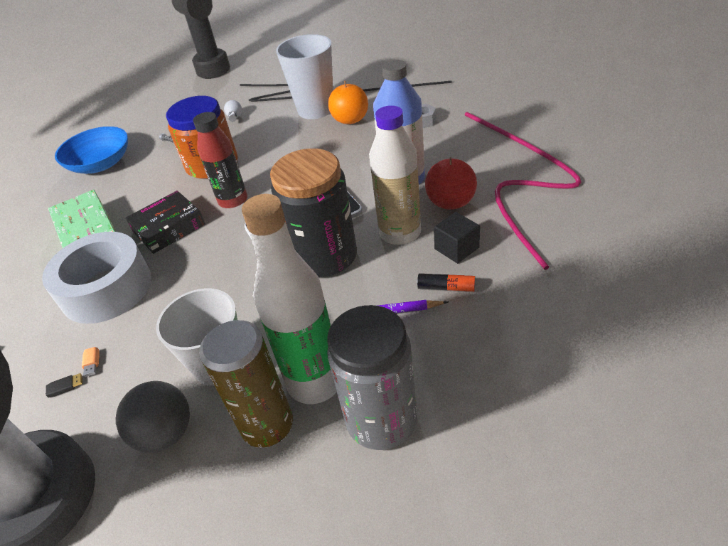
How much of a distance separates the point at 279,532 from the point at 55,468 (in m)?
0.214

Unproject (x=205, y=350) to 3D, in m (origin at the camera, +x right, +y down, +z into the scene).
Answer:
(-0.130, 0.064, 0.466)

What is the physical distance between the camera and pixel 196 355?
1.808ft

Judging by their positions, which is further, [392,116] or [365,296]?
[365,296]

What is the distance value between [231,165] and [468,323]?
1.291 ft

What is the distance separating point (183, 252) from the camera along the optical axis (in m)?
0.766

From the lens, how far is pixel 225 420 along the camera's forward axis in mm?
574

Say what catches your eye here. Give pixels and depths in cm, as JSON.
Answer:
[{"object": "bottle", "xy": [219, 161], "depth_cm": 76.9}, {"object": "jar", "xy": [373, 375], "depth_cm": 44.9}]

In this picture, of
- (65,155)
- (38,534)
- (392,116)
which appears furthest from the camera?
(65,155)

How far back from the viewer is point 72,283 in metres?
0.723

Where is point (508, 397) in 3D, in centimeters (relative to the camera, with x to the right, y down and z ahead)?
(14.1, 12.1, 55.5)

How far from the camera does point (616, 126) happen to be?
33.68 inches

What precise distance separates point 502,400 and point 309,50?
683 mm

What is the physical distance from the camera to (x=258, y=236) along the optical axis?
1.437ft

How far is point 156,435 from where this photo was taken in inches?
20.40

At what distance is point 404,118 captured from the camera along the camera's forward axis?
28.65 inches

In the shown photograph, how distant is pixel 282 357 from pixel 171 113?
48.4 cm

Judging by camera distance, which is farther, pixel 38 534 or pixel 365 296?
pixel 365 296
